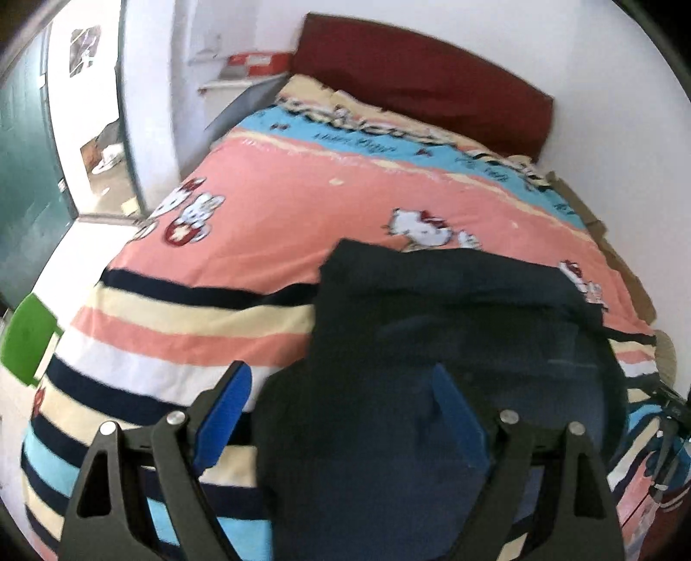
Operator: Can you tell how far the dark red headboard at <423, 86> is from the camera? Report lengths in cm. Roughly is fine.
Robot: Approximately 97 cm
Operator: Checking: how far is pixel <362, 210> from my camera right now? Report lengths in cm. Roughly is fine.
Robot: Approximately 51 cm
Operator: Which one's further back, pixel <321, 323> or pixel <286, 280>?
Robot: Pixel <286, 280>
